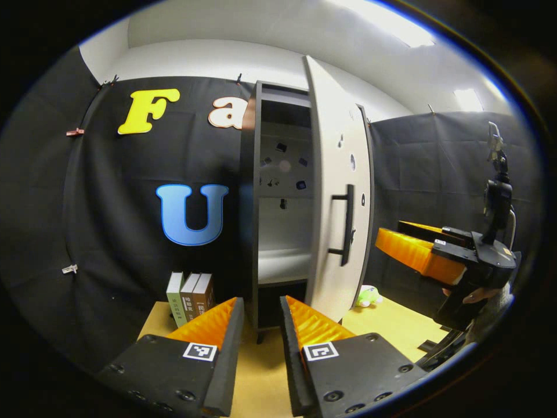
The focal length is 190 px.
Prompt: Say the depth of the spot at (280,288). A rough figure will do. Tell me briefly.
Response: The camera sees the spot at (280,288) at a depth of 76 cm.

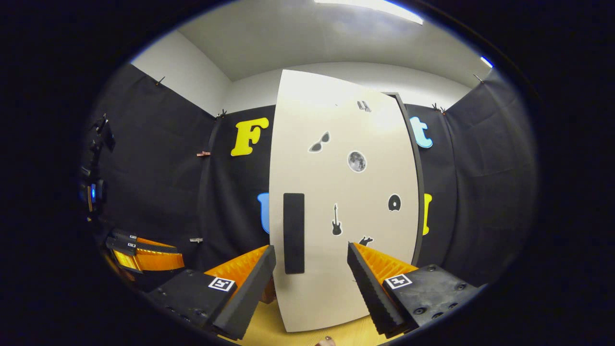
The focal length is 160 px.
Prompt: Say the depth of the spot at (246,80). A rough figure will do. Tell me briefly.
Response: The camera sees the spot at (246,80) at a depth of 161 cm.

